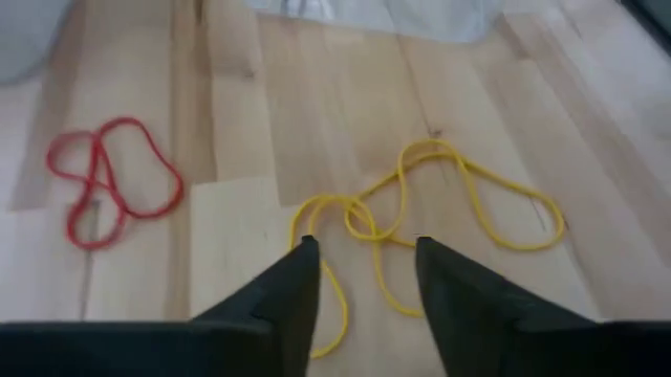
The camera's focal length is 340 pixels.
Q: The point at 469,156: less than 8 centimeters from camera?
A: no
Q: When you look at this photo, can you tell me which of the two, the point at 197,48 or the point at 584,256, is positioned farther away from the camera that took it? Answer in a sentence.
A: Of the point at 197,48 and the point at 584,256, the one farther from the camera is the point at 197,48.
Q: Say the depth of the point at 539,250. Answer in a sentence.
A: The z-distance from the camera to the point at 539,250 is 16.4 centimeters.
